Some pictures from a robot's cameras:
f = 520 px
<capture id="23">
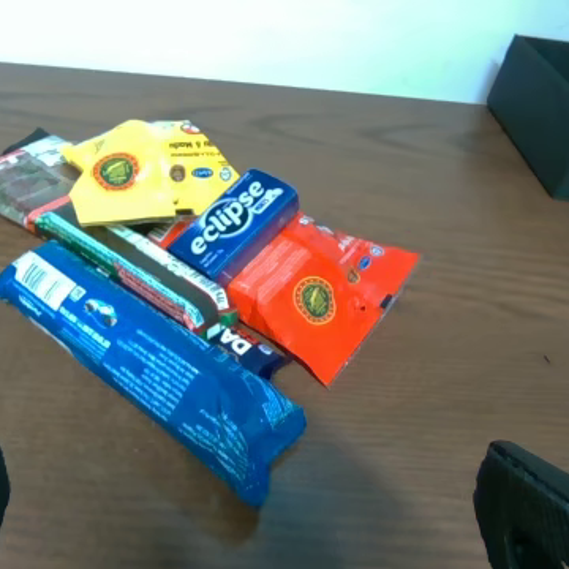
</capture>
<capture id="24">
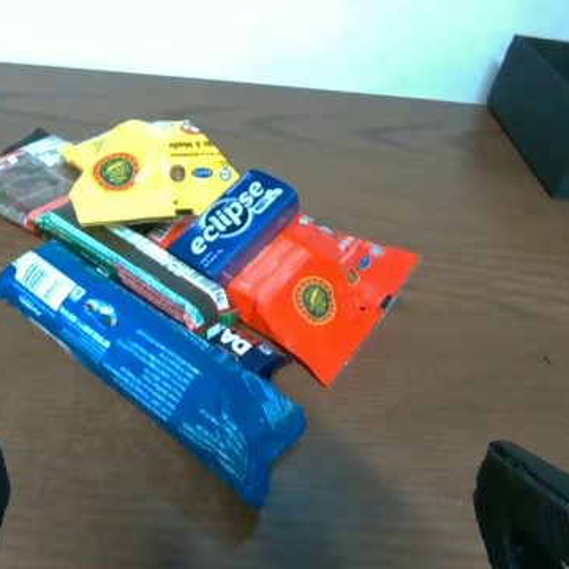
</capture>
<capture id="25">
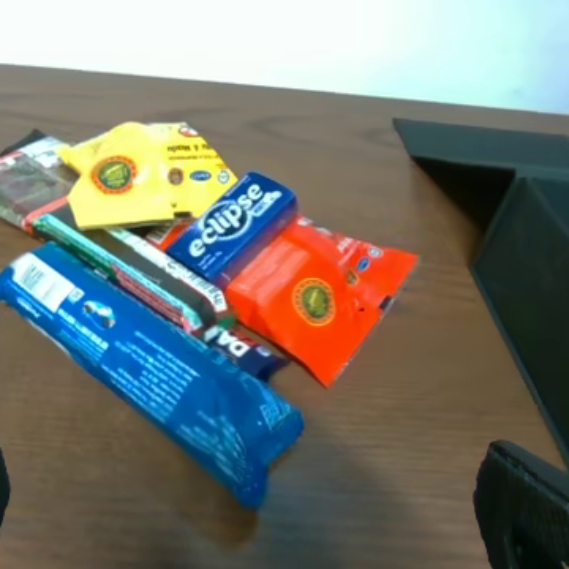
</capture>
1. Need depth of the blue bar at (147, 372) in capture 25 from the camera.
23.6 cm
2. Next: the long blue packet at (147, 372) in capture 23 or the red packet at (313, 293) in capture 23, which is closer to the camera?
the long blue packet
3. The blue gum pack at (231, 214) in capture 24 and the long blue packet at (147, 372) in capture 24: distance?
11.0 cm
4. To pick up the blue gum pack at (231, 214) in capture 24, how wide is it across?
3.9 cm
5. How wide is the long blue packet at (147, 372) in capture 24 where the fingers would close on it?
4.1 cm
